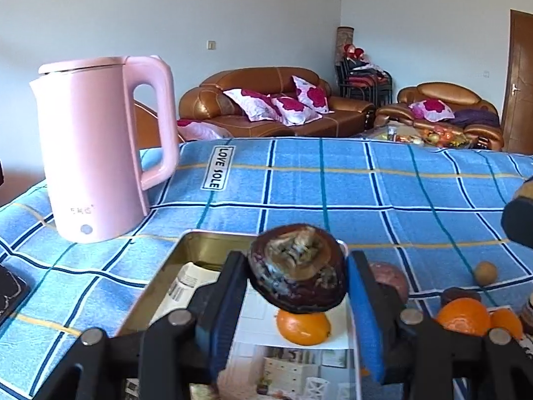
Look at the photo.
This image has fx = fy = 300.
- Disregarding distance from the camera, which is smaller: the dark wrinkled fruit at (297, 263) or the pink kettle?
(a) the pink kettle (b) the dark wrinkled fruit
- b
- relative to the dark wrinkled fruit at (297, 263), is the orange at (462, 315) left or right in the picture?
(a) left (b) right
- b
- compared to the orange at (462, 315), is the dark wrinkled fruit at (297, 263) closer to or farther from the camera?
(a) farther (b) closer
- b
- Would getting the pink kettle to the orange at (462, 315) involve moving it closer to the camera or farther from the camera?
(a) closer (b) farther
- a
- To get the pink kettle onto the dark wrinkled fruit at (297, 263), is the required image direction down or up?
(a) down (b) up
- a
